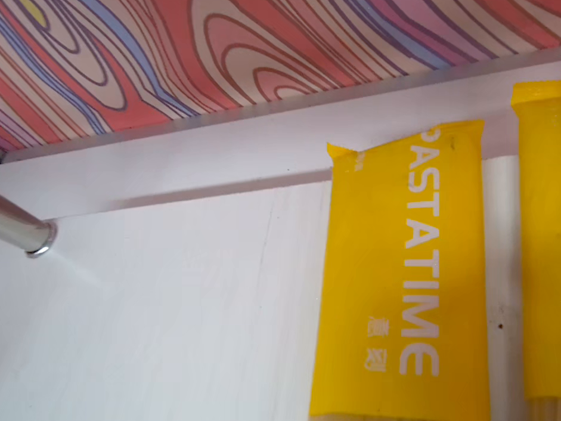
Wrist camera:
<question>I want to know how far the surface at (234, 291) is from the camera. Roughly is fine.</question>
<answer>0.25 m</answer>
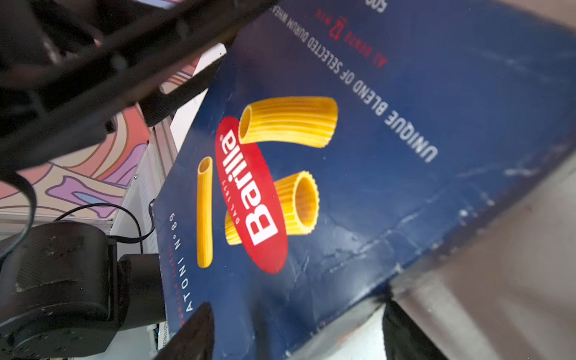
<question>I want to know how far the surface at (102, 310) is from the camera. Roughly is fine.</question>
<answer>0.19 m</answer>
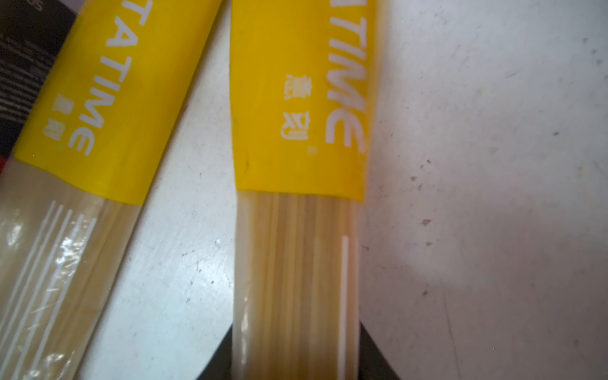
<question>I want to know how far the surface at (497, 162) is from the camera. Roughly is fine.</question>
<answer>0.10 m</answer>
